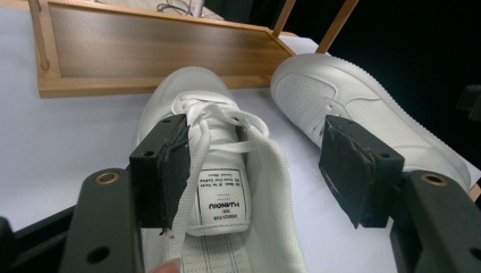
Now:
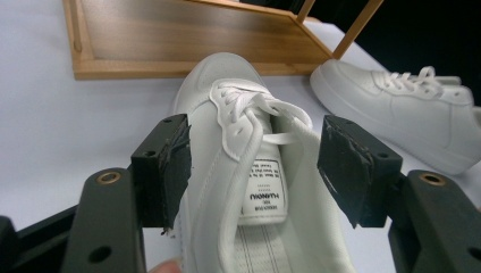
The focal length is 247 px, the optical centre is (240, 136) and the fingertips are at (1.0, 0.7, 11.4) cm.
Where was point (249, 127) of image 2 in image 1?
[197, 136]
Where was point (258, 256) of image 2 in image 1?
[219, 267]
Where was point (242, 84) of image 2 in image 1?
[205, 96]
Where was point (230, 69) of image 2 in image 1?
[197, 82]
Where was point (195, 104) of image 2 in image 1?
[158, 116]
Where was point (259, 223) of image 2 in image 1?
[218, 233]
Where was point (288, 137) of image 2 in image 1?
[246, 145]
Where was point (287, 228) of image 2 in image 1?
[251, 236]
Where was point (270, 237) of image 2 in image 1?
[234, 247]
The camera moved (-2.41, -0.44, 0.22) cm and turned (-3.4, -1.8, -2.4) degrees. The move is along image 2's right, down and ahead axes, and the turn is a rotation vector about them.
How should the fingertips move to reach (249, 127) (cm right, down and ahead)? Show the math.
Match in image 1: (197, 136)
Lens distortion: small
With the camera's turn undone = (197, 136) rotated by (3.4, 1.8, 2.4) degrees = (205, 120)
Shift in x = 205 - 249 = -44 px
Pixels from centre = 205 - 240 = -35 px
Depth = (focal length * move right - pixels from centre * move ahead) / shift = (247 * (-2.41) - (-35) * 0.22) / (-44) = (-595.27 - (-7.7)) / (-44) = -587.57 / (-44) = 13.4 cm
Right of the camera = (x - centre x) * depth / focal length = (249 - 240) * 13.4 / 247 = 0.5 cm
Down from the camera = (y - centre y) * depth / focal length = (127 - 136) * 13.4 / 247 = -0.5 cm
Offset = (right, down, depth) - fingertips = (0.5, -0.5, 13.4) - (1.0, 0.7, 11.4) = (-0.5, -1.2, 2.0) cm
Between the fingers? no
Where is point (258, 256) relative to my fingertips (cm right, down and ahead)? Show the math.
Match in image 1: (219, 267)
Lens distortion: small
With the camera's turn undone = (219, 267) rotated by (3.4, 1.8, 2.4) degrees = (222, 248)
Shift in x = 222 - 258 = -36 px
Pixels from centre = 222 - 240 = -18 px
Depth = (focal length * move right - pixels from centre * move ahead) / shift = (247 * (-2.41) - (-18) * 0.22) / (-36) = (-595.27 - (-3.96)) / (-36) = -591.31 / (-36) = 16.4 cm
Right of the camera = (x - centre x) * depth / focal length = (258 - 240) * 16.4 / 247 = 1.2 cm
Down from the camera = (y - centre y) * depth / focal length = (256 - 136) * 16.4 / 247 = 8.0 cm
Offset = (right, down, depth) - fingertips = (1.2, 8.0, 16.4) - (1.0, 0.7, 11.4) = (0.2, 7.3, 5.0) cm
Between the fingers? no
